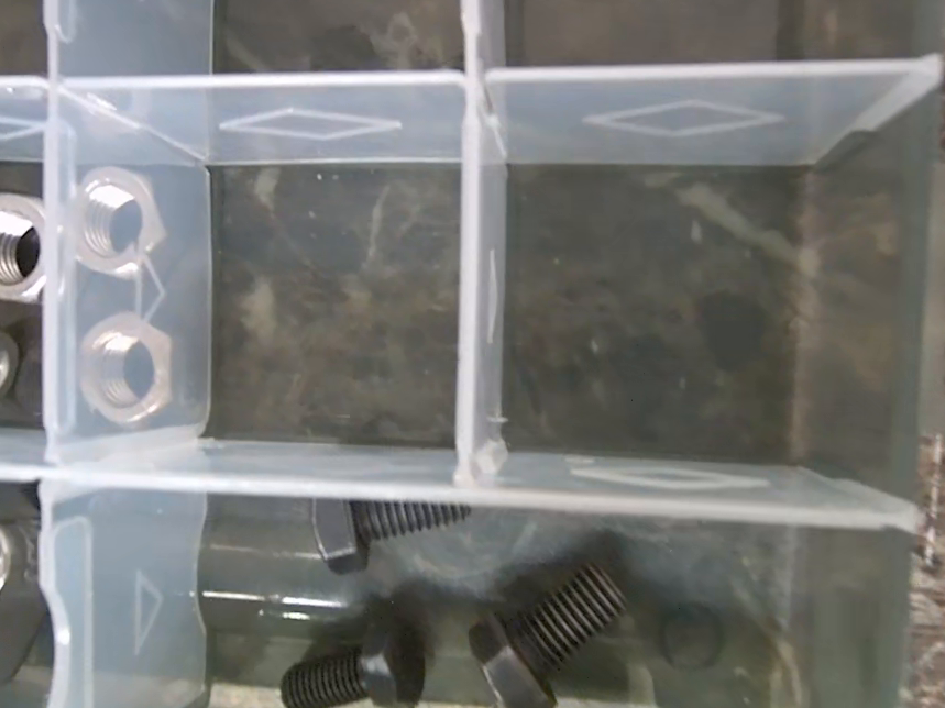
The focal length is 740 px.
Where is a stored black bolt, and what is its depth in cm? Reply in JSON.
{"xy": [529, 644], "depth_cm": 16.4}
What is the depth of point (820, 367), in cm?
16.9
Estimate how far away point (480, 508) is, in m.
0.18
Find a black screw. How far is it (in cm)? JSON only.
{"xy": [375, 672], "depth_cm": 16.5}
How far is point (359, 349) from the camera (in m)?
0.18
